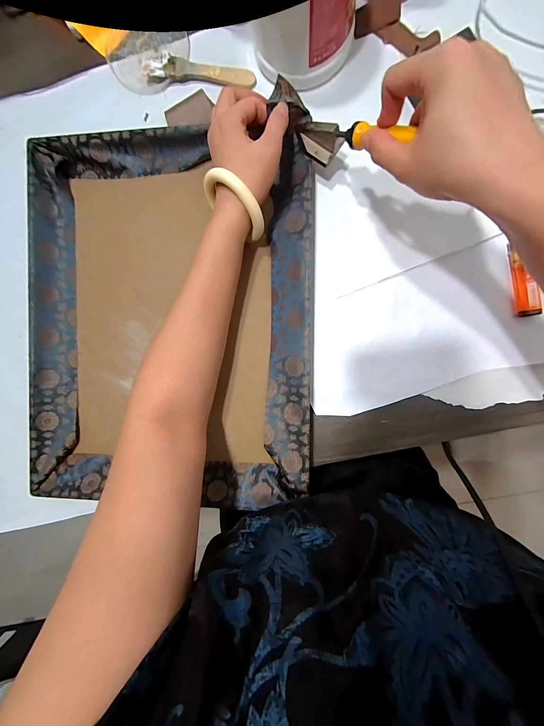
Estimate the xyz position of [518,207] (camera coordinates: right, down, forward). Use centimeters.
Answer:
(15.2, -9.6, 17.7)

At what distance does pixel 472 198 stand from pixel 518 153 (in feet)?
0.093

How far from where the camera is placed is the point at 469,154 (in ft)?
0.590

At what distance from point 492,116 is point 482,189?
0.039 meters

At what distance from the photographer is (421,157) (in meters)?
0.196

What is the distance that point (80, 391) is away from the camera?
0.373 m

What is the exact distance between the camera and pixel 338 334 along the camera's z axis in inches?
13.57

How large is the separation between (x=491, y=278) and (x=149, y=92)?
0.474 metres

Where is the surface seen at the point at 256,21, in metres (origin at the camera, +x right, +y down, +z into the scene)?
(-0.016, -0.363, 0.304)

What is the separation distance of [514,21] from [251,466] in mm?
583

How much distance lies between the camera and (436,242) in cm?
31.6

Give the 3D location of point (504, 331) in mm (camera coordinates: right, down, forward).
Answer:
(262, -35, 321)

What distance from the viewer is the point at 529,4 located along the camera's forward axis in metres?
0.313

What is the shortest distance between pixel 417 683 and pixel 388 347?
27.3 centimetres

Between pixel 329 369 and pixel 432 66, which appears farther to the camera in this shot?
pixel 329 369

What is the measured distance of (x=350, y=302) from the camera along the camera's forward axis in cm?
34.4

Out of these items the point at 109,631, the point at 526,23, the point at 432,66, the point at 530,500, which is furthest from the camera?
the point at 530,500

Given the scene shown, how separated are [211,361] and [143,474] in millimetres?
120

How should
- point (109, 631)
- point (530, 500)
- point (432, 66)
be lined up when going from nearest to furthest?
1. point (109, 631)
2. point (432, 66)
3. point (530, 500)

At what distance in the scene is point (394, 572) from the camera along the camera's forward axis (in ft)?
0.560

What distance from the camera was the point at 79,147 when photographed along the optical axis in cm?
34.9

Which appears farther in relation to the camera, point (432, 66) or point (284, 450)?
point (284, 450)

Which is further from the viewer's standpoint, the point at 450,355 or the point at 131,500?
the point at 450,355
